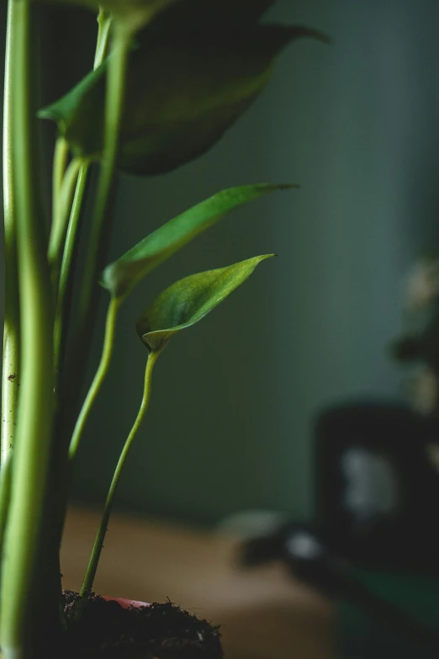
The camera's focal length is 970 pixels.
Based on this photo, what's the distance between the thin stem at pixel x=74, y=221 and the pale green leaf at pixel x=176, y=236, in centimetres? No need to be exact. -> roughly 5 centimetres
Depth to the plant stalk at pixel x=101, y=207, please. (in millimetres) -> Around 262 millimetres.
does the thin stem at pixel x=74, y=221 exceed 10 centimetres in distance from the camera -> Yep.
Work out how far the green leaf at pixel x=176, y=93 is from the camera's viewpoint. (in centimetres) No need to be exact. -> 27 centimetres from the camera.
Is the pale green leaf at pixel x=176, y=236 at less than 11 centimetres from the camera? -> Nope.
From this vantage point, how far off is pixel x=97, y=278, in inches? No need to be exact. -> It's about 10 inches away.
